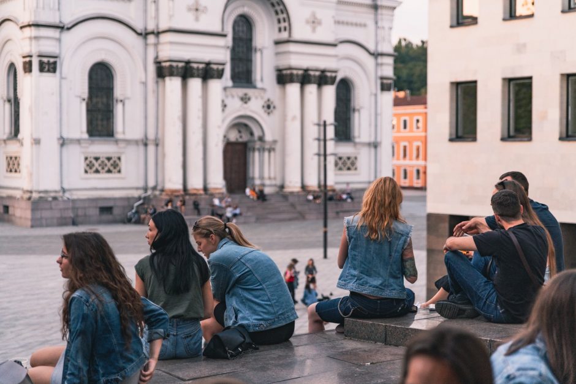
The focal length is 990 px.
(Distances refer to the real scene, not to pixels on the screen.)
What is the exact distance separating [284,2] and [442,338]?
46.3 meters

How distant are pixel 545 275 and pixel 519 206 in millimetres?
730

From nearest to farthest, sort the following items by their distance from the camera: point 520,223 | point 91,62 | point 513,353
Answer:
point 513,353, point 520,223, point 91,62

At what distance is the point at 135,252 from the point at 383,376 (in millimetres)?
25834

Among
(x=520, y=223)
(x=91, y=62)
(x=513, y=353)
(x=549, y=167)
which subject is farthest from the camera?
(x=91, y=62)

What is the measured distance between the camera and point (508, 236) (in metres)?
8.51

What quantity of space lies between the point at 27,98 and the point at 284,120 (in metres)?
13.0

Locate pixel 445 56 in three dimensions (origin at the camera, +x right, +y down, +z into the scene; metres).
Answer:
(3.34, -2.88, 20.94)

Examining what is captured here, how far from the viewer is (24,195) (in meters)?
43.0

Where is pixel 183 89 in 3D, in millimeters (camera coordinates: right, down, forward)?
(-4819, -4748, 45562)

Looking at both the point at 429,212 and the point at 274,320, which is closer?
the point at 274,320

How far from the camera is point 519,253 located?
8.50 m

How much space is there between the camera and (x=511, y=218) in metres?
8.51

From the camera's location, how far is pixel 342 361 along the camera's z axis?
29.5ft

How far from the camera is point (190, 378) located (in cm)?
819

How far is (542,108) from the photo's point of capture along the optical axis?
19.2 metres

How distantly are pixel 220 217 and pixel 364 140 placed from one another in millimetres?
12855

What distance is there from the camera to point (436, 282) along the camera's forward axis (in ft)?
33.7

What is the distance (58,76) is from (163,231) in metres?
36.0

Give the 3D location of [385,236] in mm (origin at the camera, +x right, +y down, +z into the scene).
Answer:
(925, 420, 9406)

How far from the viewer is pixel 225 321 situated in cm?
938

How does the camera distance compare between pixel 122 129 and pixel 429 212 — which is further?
pixel 122 129

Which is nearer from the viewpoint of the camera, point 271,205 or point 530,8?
point 530,8
